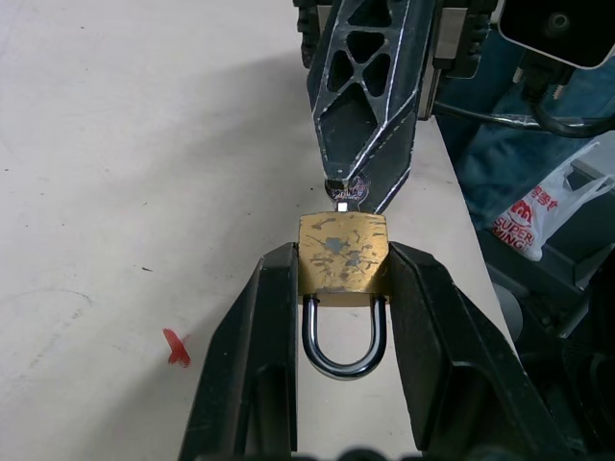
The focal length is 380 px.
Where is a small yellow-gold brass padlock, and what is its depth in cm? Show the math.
Location: (342, 245)
Opposite edges: (299, 253), (387, 252)
Size in the image = √((387 − 299)² + (253 − 252)²) = 88 px
Real size ≈ 2.2 cm
Depth = focal length × real size / size in the image = 380 × 2.2 / 88 = 9.5 cm
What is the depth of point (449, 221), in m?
0.261
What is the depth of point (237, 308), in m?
0.074
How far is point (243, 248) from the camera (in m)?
0.182
